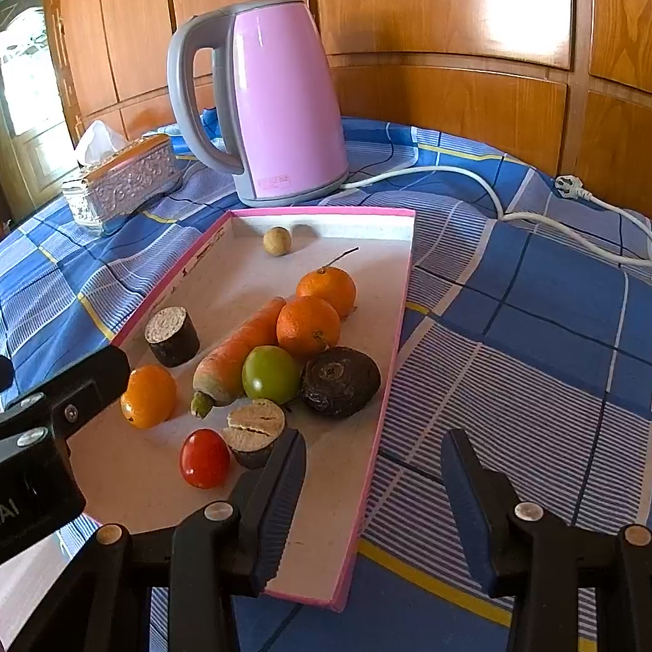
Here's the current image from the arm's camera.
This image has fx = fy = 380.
Prompt: What's the camera's distance to the pink kettle?
A. 81.4 centimetres
B. 50.9 centimetres
C. 31.9 centimetres
Response: C

Prompt: Along the viewing direction, how far away is the small pale fruit at pixel (277, 241)?
A. 16.9 centimetres
B. 56.6 centimetres
C. 30.9 centimetres
Response: C

Prompt: Checking: how far is the green fruit at pixel (270, 371) from my camera right now?
A. 5.3 centimetres
B. 2.8 centimetres
C. 19.0 centimetres
D. 10.0 centimetres
Response: C

Prompt: Which is nearer to us in this shot, the red tomato or the carrot?
A. the carrot
B. the red tomato
Response: B

Prompt: How wide is the green fruit at pixel (270, 371) where the fingers would close on it?
A. 1.5 centimetres
B. 0.7 centimetres
C. 3.2 centimetres
Response: C

